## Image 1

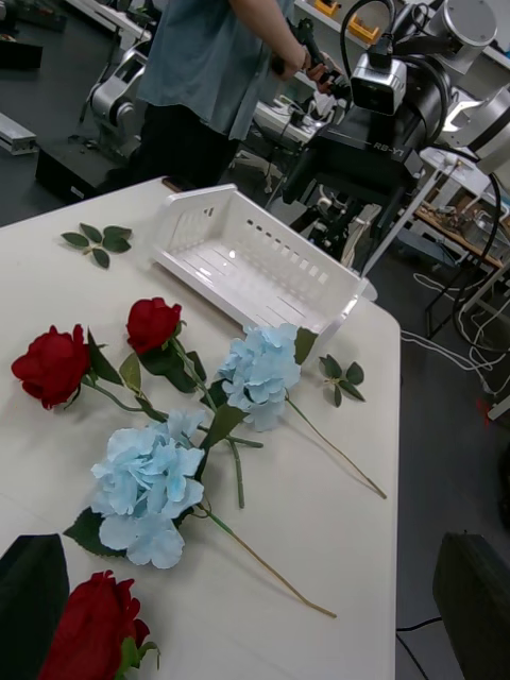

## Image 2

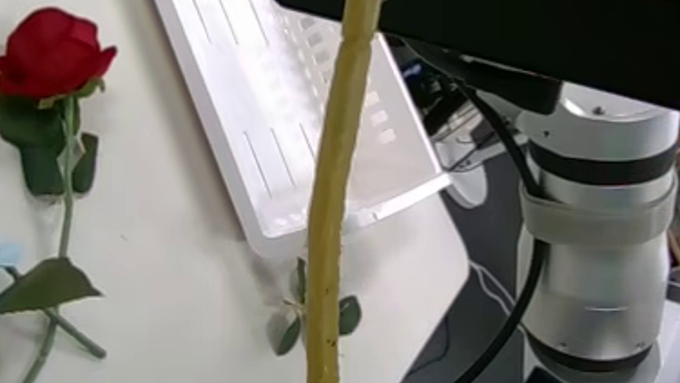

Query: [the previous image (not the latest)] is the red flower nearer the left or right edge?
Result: left
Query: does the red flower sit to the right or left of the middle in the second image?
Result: left
